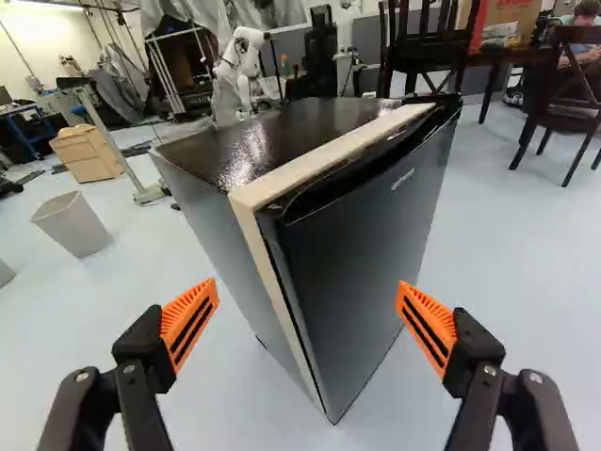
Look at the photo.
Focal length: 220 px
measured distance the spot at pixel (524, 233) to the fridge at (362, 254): 4.5 ft
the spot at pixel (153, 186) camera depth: 7.5 ft
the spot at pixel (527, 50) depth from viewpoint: 5.3 ft
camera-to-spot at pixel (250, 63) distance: 7.4 ft
